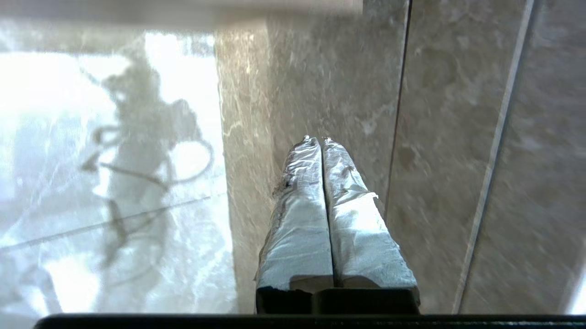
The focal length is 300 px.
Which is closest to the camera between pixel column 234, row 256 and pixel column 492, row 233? pixel column 492, row 233
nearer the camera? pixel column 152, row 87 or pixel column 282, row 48 pixel column 282, row 48
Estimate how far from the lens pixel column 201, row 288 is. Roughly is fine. 73cm
